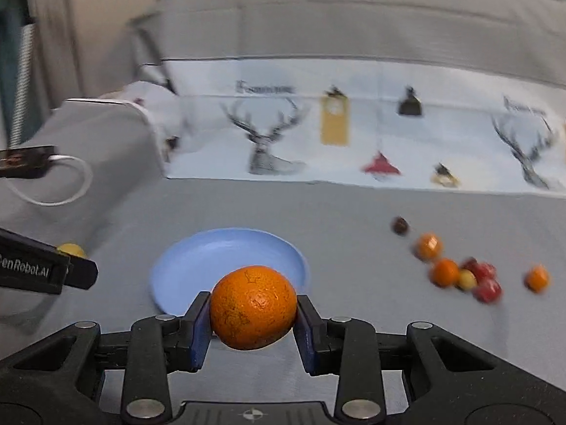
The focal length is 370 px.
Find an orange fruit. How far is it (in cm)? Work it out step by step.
Pixel: (253, 302)
Opposite edges: (210, 308), (295, 308)
Span in the image = 295 − 210 = 85 px
True span ≈ 3.0 cm
Depth = focal length × true span / span in the image = 370 × 3.0 / 85 = 13.1 cm
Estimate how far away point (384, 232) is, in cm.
55.1
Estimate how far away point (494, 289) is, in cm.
39.2
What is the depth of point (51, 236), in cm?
43.8
